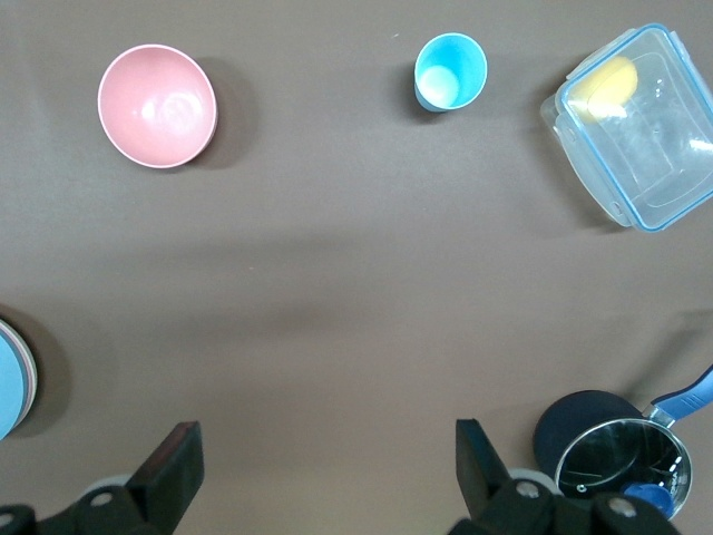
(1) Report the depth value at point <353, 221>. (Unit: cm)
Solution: roughly 56.6 cm
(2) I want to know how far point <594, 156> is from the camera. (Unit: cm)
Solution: roughly 48.5 cm
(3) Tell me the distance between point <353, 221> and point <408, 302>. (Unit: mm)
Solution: roughly 132 mm
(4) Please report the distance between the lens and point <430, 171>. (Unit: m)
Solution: roughly 0.553 m
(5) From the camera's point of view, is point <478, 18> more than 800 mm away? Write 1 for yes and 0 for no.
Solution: 0
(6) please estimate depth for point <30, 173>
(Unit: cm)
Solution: roughly 56.2 cm
